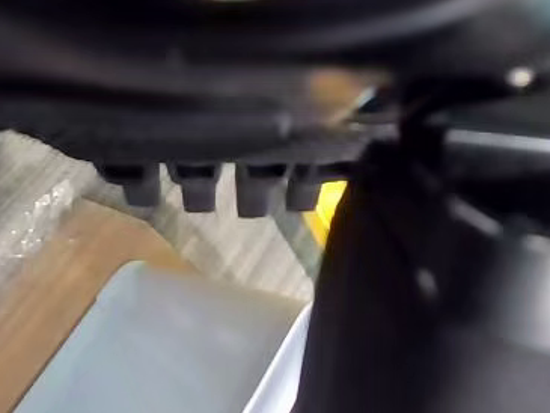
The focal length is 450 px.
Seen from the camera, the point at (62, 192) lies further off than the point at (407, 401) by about sixty-seven centimetres.
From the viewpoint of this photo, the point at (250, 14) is five centimetres away.
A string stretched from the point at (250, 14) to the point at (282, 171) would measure eight centimetres.
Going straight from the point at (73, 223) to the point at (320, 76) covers seventy-one centimetres.
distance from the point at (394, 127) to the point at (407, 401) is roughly three centimetres
